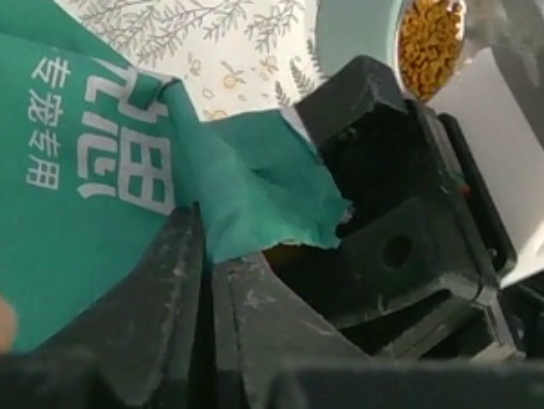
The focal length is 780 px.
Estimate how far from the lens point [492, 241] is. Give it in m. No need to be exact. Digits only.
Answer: 0.18
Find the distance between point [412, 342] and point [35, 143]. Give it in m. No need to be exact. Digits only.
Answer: 0.09
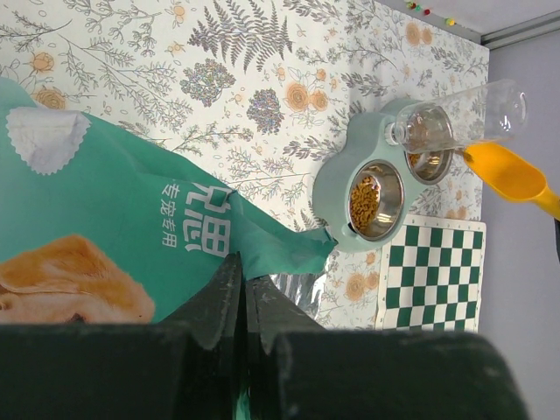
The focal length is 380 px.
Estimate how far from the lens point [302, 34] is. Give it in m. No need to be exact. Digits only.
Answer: 0.54
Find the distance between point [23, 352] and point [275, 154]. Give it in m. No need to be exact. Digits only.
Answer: 0.50
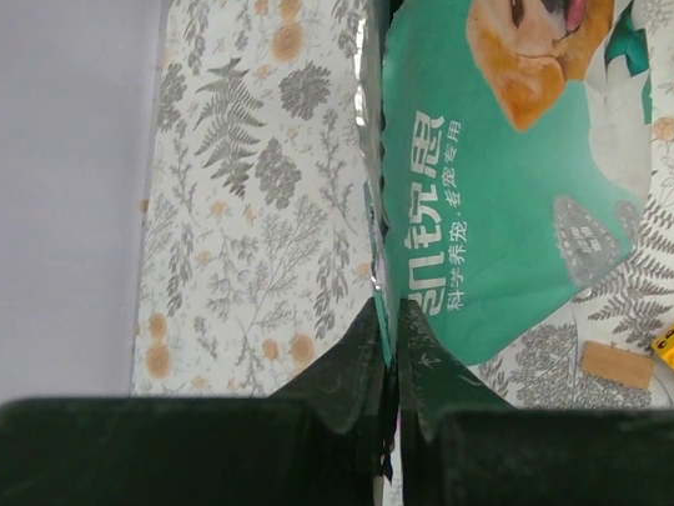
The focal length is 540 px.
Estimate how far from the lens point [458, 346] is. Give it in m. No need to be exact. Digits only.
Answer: 0.18
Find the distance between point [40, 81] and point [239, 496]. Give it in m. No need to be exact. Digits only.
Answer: 0.65
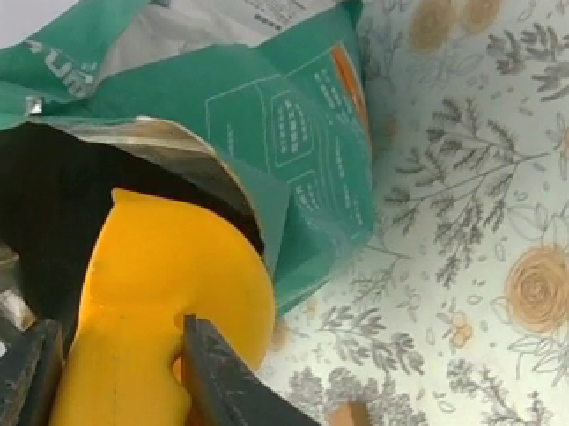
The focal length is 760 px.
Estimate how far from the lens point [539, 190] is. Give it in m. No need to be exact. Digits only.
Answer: 0.39
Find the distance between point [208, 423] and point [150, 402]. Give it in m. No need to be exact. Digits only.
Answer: 0.02
